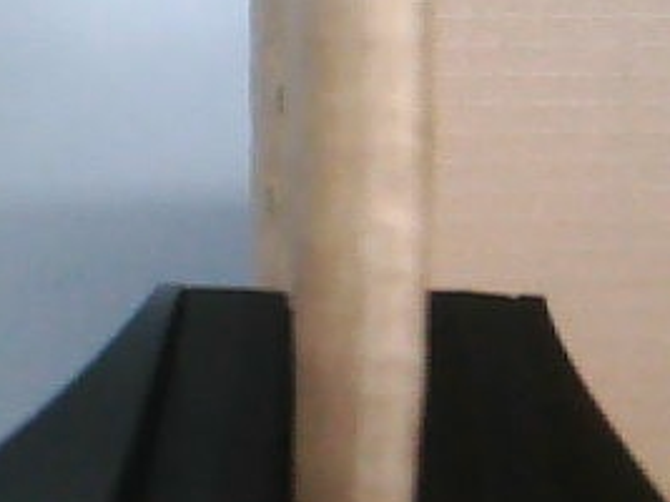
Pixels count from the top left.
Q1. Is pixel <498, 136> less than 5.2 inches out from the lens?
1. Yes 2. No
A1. 2.

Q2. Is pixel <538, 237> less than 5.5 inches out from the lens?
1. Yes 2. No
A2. 2.

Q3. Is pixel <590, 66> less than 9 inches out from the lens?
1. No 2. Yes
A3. 1.

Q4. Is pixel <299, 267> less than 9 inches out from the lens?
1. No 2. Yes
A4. 2.

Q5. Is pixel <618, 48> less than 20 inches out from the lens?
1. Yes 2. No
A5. 1.

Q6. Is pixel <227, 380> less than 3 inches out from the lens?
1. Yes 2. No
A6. 2.

